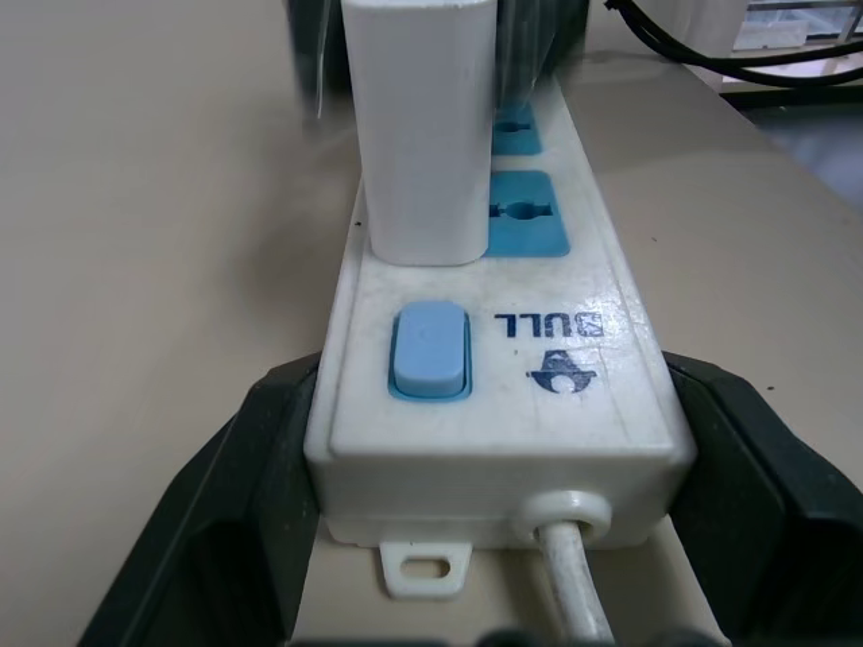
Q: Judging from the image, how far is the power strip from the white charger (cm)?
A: 4.7
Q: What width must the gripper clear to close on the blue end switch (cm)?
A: 1.3
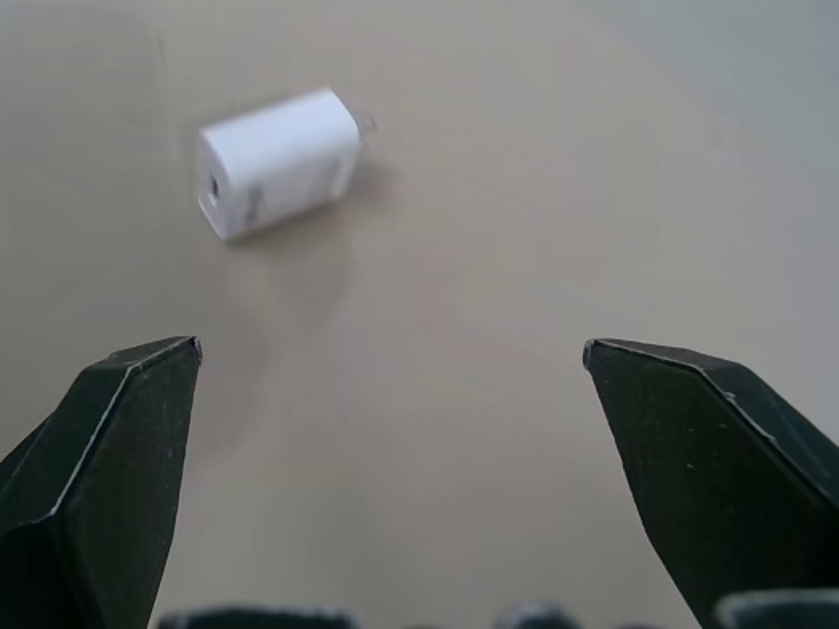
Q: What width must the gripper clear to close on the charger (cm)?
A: 4.0
